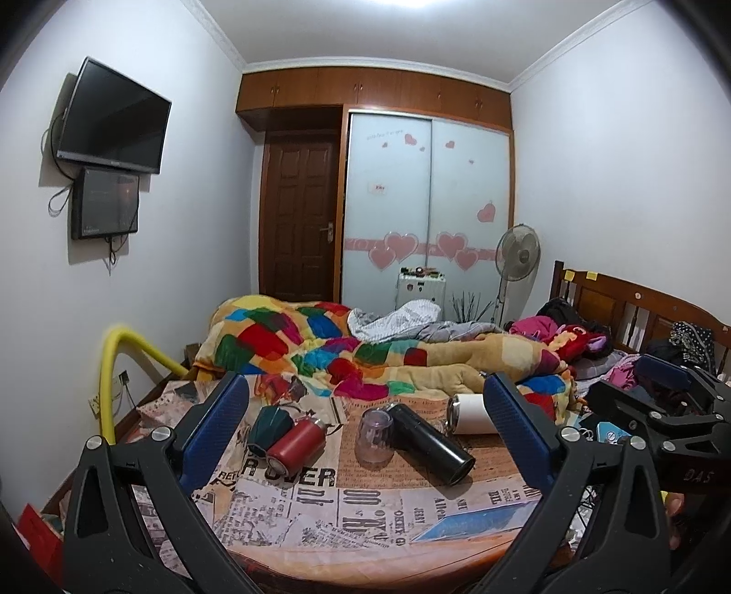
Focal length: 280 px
Depth order question: does the point at 313,156 come after the point at 520,104 going away from the camera?

yep

What's nearer the camera in this picture, the point at 166,237 or the point at 459,401?

the point at 459,401

From where the camera sits, does the point at 494,244 lie nearer than the point at 241,262?

yep

Say the depth of the point at 297,143. I need it in m. A rough figure will do.

~2.7 m

Let me check the distance from the point at 297,143 to the point at 459,401. I need it in m. A rough figure will do.

~3.0 m

